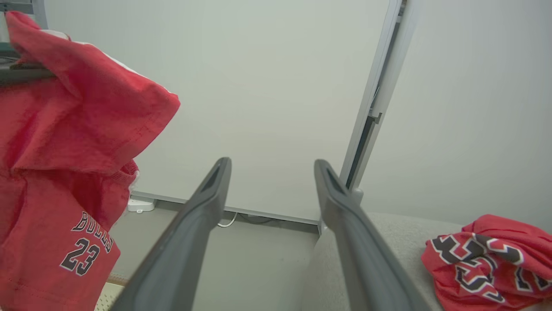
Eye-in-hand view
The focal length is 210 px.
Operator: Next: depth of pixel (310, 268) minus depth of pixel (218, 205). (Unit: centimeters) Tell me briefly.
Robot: Estimated 38.1 centimeters.
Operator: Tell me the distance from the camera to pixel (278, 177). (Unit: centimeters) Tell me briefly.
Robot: 73.0 centimeters, roughly.
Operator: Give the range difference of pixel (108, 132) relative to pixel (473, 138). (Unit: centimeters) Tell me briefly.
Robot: Approximately -42.9 centimeters.
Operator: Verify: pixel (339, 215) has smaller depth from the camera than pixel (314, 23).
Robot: Yes.
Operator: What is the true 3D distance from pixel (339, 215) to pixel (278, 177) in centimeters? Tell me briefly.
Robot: My estimate is 65.7 centimeters.
